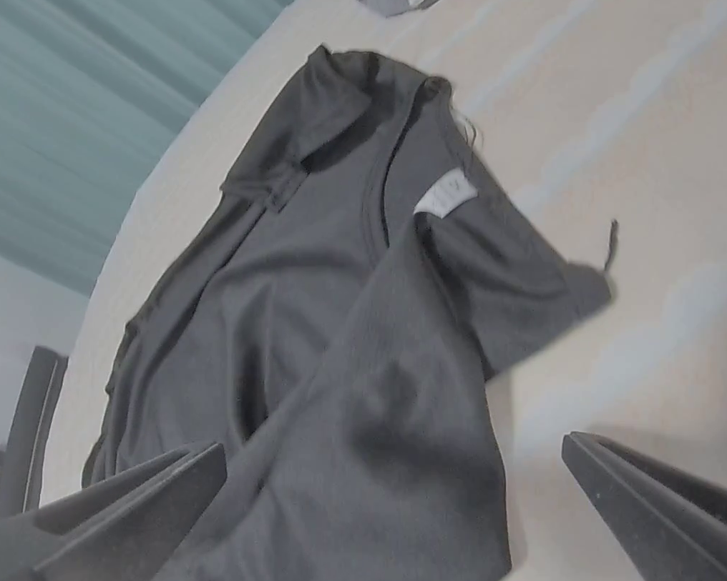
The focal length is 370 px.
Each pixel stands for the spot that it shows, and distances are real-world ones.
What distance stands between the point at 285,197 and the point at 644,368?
257 mm

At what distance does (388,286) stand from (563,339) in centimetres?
7.0

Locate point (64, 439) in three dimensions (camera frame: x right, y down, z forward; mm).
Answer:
(-605, 311, 610)

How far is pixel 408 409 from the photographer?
132 mm

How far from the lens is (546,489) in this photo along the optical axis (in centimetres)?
9.6

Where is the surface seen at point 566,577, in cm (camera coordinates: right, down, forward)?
(5.6, 8.3, 8.1)

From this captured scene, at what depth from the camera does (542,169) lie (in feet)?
0.46

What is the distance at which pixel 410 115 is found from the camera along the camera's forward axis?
20.5 cm

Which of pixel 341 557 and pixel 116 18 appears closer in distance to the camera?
pixel 341 557

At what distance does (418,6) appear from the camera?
27.7cm

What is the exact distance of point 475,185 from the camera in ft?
0.51

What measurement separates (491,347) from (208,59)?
168.1 centimetres

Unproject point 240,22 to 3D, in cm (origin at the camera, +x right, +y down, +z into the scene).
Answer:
(-50.6, -104.9, 121.4)

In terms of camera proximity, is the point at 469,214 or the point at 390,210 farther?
the point at 390,210

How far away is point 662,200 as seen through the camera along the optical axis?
10.0 centimetres

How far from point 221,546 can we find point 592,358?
20.2cm

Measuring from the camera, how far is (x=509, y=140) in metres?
0.16

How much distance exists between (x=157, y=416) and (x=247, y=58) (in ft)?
3.36

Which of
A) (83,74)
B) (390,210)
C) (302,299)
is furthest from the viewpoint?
(83,74)

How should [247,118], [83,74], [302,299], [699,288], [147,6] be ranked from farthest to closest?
[83,74] > [147,6] > [247,118] > [302,299] > [699,288]

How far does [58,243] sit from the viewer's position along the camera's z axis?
1.88m

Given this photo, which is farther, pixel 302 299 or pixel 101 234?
pixel 101 234

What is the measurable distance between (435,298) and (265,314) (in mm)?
129
